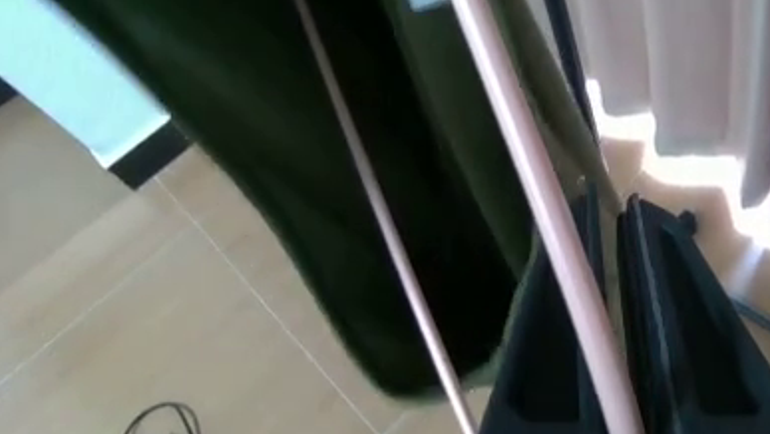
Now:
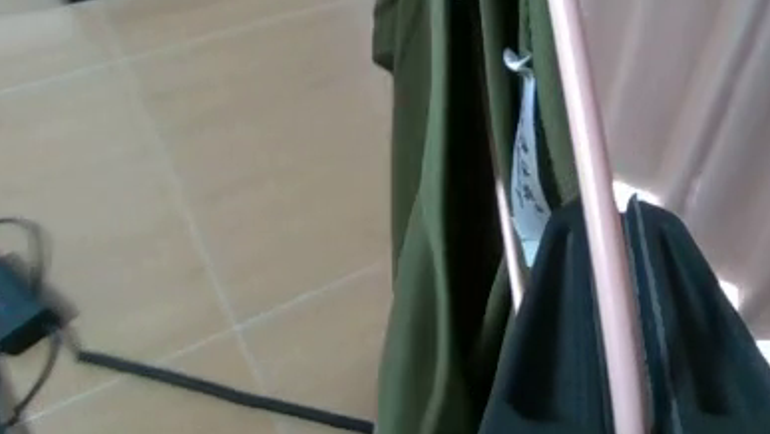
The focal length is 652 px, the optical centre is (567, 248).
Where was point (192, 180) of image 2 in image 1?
[293, 311]
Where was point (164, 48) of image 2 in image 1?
[226, 197]
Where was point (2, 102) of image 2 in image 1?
[116, 301]
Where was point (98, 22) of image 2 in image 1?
[166, 195]
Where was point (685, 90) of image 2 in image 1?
[729, 43]
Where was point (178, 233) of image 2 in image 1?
[299, 367]
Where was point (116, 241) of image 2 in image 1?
[250, 394]
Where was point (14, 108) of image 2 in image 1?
[126, 302]
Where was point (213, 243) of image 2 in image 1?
[333, 365]
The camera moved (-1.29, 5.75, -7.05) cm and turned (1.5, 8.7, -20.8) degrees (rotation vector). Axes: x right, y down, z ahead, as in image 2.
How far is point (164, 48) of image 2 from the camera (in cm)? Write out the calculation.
In image 1: (226, 197)
Lens distortion: too large to triangulate
Depth by eye ≈ 150.3 cm
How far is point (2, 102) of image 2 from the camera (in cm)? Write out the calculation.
In image 1: (116, 301)
Lens distortion: too large to triangulate
Depth by eye ≈ 139.2 cm
